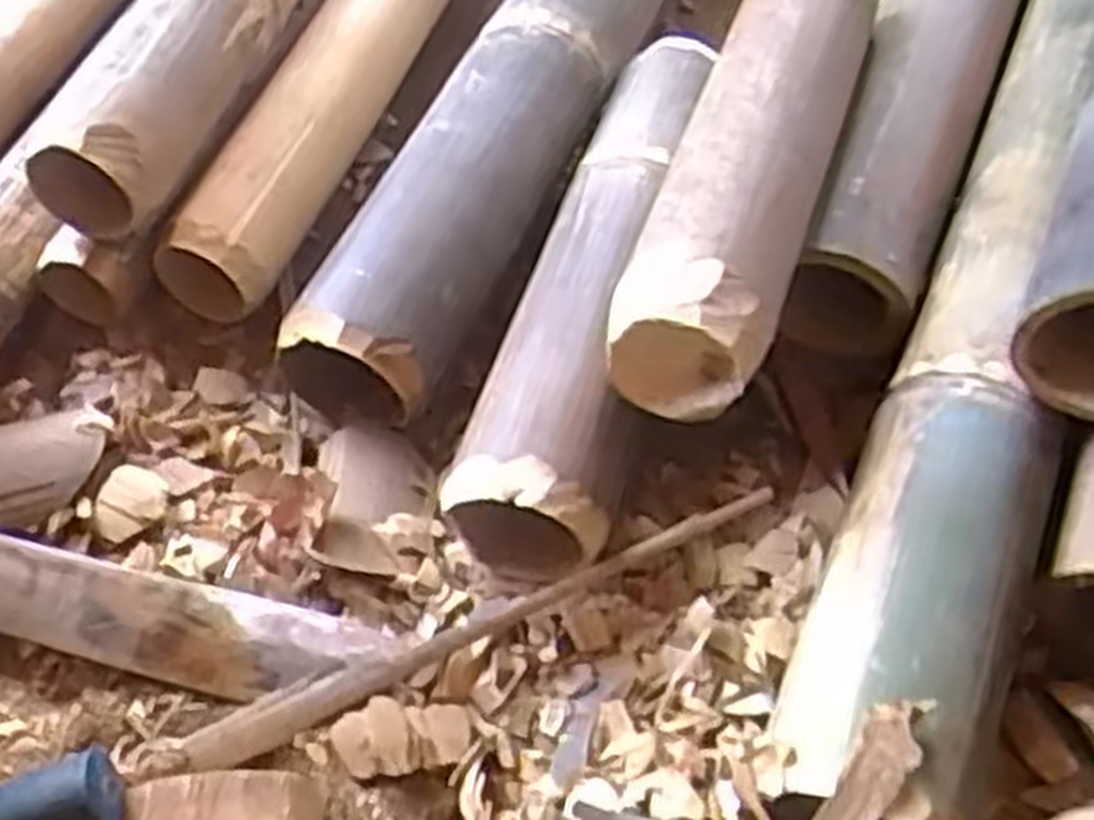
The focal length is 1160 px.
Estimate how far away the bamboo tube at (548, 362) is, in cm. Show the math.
Endpoints: (714, 51), (492, 573)
True size: about 24.8 cm
Size in the image = sqrt((714 - 492)^2 + (573 - 51)^2) = 567 px
Distance = focal length * true size / size in the image = 1160 * 24.8 / 567 = 50.7 cm
